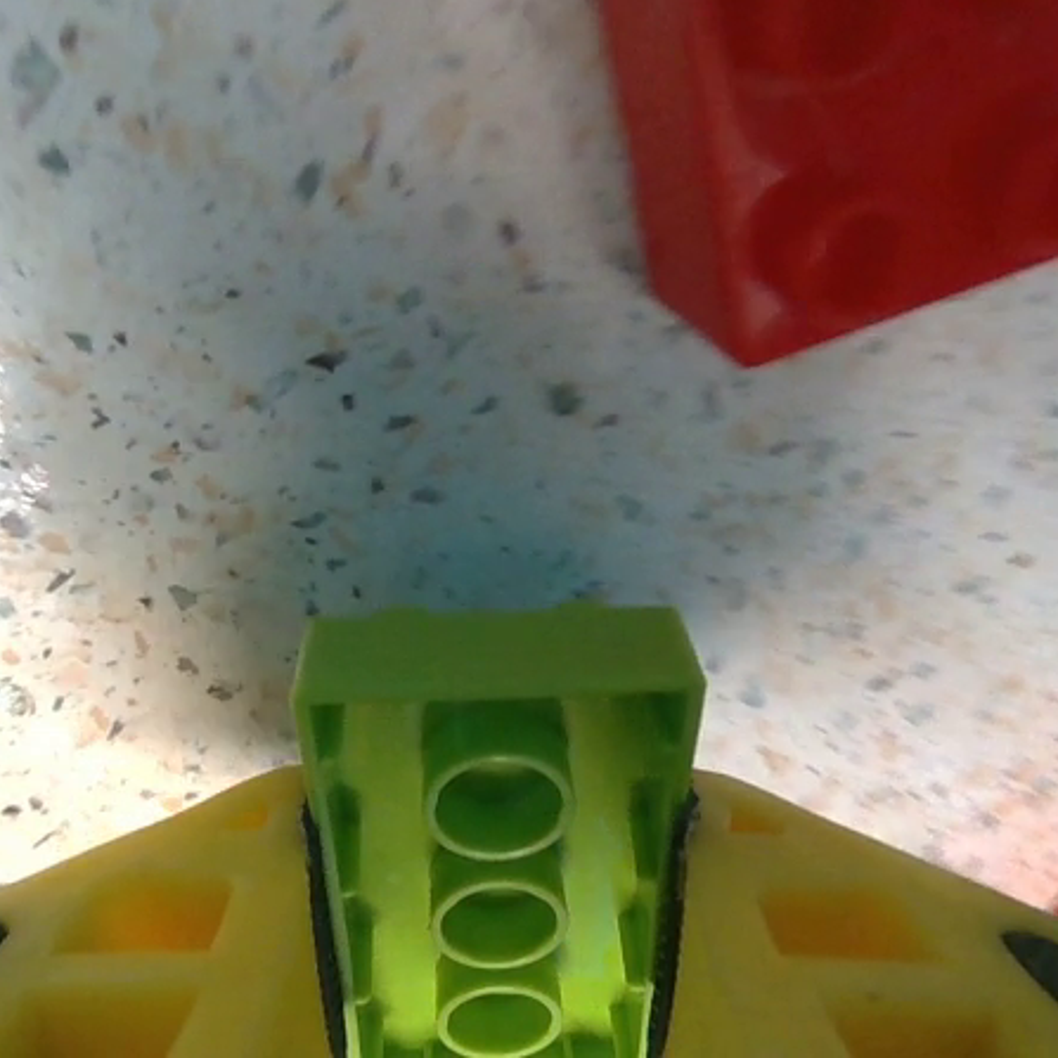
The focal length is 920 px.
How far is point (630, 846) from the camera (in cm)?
7.3
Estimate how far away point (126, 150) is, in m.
0.070
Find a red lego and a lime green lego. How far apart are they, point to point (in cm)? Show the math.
Red lego: at (867, 105), depth ≈ 6.1 cm
Lime green lego: at (498, 756), depth ≈ 7.2 cm
Offset in the image plane ≈ 5.3 cm
Depth offset = 7.2 - 6.1 = 1.1 cm
Straight-line distance = sqrt(offset in the image plane^2 + depth offset^2) = sqrt(5.3^2 + 1.1^2) = 5.4 cm
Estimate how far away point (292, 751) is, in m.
0.103
